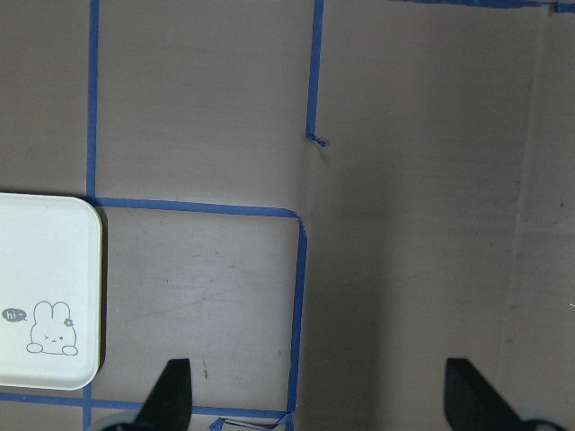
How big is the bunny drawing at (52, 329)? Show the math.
True span ≈ 6.0 cm
Edge pixels: (51, 354), (54, 304)
Span in pixels = √((54 − 51)² + (354 − 304)²) = 50 px
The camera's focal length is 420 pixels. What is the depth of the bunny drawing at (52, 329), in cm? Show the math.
Distance from the camera = focal length × true span / span in pixels = 420 × 6.0 / 50 = 50.4 cm
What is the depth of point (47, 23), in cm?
45.0
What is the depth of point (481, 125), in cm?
46.0
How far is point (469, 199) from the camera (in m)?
0.468
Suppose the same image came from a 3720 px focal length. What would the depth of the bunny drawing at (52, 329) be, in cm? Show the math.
Distance from the camera = focal length × true span / span in pixels = 3720 × 6.0 / 50 = 446.4 cm
